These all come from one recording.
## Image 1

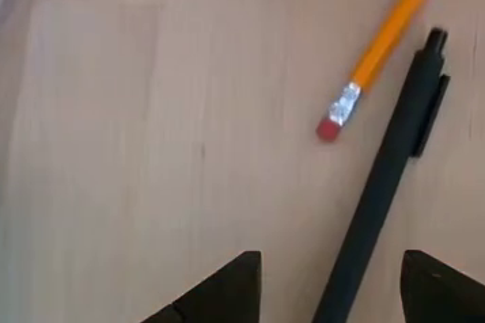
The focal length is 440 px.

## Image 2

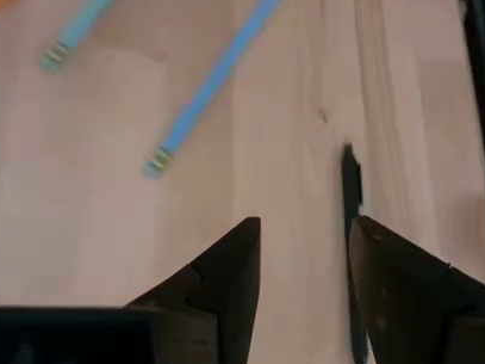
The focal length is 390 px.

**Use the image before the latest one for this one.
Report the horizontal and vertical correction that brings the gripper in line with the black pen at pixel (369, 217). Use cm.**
1.3 centimeters to the right, 0.1 centimeters up.

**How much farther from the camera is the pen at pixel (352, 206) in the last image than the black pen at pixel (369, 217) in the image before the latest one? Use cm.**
11.7 centimeters.

